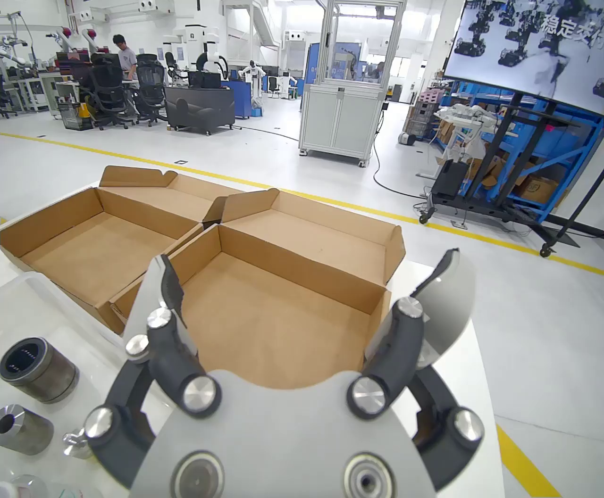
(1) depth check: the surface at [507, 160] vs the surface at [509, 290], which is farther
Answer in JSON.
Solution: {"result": "surface at [507, 160]"}
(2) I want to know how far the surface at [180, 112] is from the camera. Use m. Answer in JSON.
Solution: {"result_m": 3.10}
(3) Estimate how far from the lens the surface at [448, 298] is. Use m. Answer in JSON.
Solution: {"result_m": 0.08}
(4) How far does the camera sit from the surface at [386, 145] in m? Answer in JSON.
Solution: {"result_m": 3.57}
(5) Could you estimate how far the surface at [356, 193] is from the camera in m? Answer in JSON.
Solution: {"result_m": 2.10}
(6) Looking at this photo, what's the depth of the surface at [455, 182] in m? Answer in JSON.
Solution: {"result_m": 1.59}
